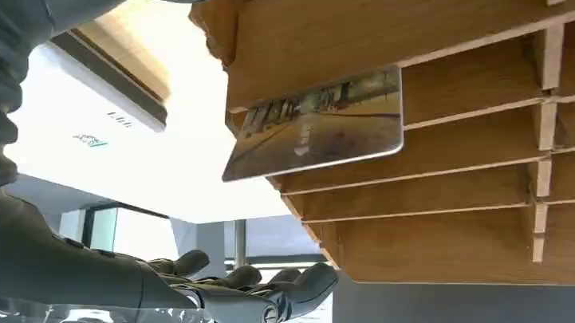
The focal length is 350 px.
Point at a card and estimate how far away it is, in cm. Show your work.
Pixel: (313, 125)
Edges: (237, 139), (403, 108)
Apparent span = √((403 - 237)² + (139 - 108)²) = 169 px
Actual span ≈ 5.6 cm
Distance = focal length × actual span / apparent span = 350 × 5.6 / 169 = 11.6 cm
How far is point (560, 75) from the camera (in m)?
0.10
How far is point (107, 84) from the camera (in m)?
0.23
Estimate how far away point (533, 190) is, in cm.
13.8
